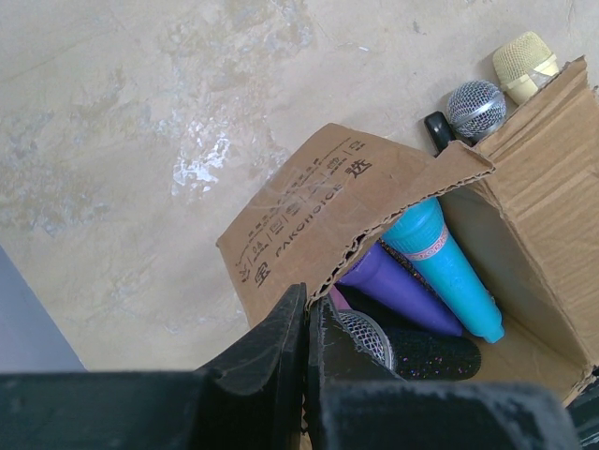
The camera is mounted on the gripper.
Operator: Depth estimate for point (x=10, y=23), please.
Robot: 0.407m.
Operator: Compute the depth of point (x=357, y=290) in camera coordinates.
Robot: 0.281m.
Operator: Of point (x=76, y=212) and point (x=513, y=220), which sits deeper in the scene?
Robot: Point (x=76, y=212).
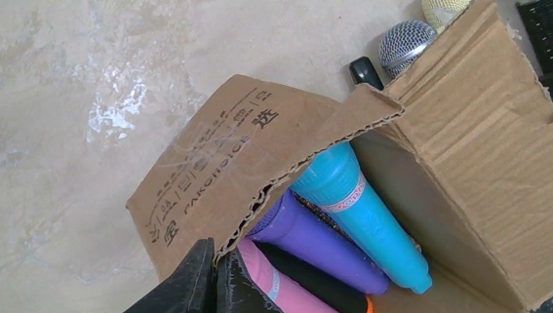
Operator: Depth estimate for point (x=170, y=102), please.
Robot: 0.400m.
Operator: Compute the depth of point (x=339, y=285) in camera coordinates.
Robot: 0.344m.
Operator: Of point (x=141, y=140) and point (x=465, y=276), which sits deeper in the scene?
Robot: Point (x=141, y=140).
